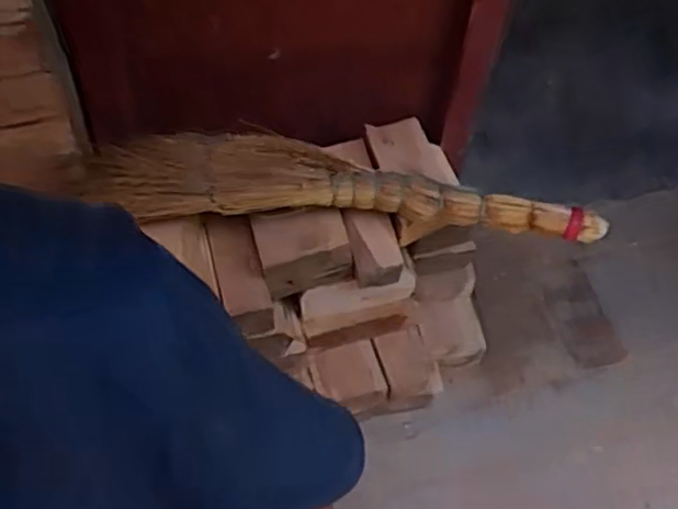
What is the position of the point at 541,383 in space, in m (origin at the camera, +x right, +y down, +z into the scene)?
(0.362, 0.230, 1.274)

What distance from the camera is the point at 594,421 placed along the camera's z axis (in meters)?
1.238

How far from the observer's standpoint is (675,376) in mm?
1295

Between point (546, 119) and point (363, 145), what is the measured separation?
0.708 meters

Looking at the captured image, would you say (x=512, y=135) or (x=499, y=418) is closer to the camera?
(x=499, y=418)

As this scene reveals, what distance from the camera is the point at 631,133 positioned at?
1.630m

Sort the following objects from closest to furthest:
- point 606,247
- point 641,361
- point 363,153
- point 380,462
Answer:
point 363,153
point 380,462
point 641,361
point 606,247

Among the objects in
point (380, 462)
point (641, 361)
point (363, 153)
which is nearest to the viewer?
point (363, 153)

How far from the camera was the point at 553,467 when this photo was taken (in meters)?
1.199

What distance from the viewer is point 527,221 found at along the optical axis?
3.152ft

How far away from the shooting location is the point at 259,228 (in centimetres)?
97.1

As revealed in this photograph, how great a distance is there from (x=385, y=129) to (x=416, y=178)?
14.8 centimetres

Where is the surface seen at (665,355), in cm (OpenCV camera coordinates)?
(60.9, 18.9, 132.9)

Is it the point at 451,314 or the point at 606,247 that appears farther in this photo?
the point at 606,247

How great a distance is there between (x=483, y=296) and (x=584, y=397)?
249 mm

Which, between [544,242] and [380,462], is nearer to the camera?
[380,462]

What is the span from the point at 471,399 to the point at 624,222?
56.3 cm

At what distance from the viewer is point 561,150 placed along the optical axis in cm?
159.5

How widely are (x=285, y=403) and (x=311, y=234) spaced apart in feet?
2.165

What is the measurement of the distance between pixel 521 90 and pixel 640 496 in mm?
878

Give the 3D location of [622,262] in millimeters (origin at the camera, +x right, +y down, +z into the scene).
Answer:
(584, 17, 1467)

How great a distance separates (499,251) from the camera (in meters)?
1.369

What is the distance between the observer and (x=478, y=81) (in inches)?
49.38
